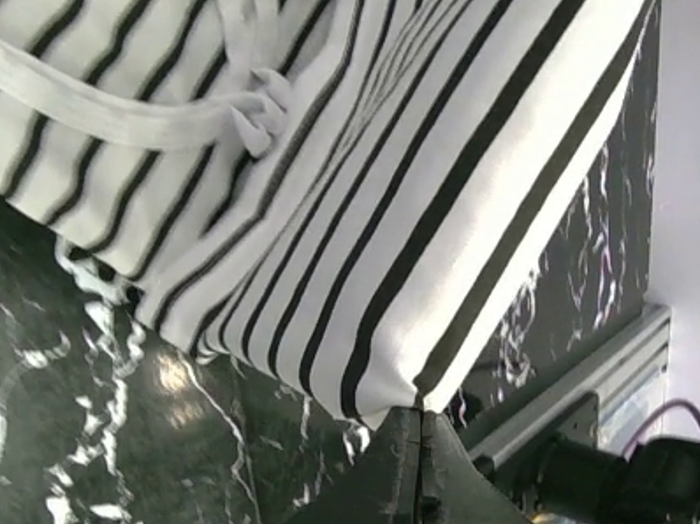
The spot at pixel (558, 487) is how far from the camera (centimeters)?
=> 51.3 cm.
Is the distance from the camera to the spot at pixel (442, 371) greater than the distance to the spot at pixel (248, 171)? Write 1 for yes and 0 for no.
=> 0
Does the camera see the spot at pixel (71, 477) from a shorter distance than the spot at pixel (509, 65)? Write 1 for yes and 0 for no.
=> 0
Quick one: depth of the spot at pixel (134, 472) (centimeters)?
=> 28.3 cm.
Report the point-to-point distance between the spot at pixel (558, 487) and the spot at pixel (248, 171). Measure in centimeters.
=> 37.2 cm.
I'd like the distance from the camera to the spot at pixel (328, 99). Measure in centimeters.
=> 27.0 cm.
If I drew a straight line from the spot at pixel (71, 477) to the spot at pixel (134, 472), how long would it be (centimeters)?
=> 2.6 cm.
